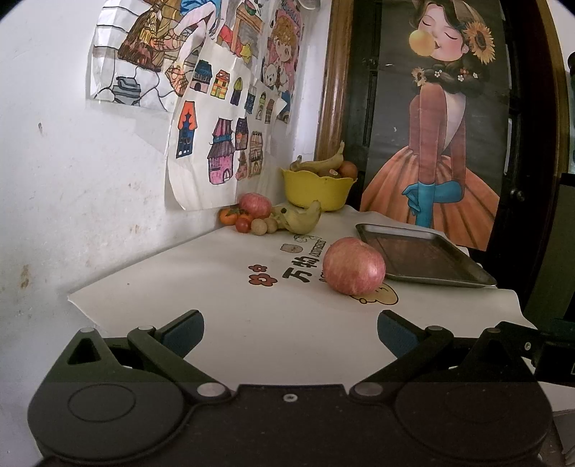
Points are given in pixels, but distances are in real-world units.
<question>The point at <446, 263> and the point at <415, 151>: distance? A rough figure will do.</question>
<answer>Around 68 cm.</answer>
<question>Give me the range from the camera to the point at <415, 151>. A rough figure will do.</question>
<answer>Around 92 cm.</answer>
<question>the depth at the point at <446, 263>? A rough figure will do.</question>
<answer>Around 42 cm.</answer>
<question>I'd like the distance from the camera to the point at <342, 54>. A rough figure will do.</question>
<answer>Around 70 cm.</answer>
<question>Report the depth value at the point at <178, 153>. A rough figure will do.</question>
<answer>Around 32 cm.</answer>
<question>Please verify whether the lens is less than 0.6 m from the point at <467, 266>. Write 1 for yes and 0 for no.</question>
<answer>1</answer>
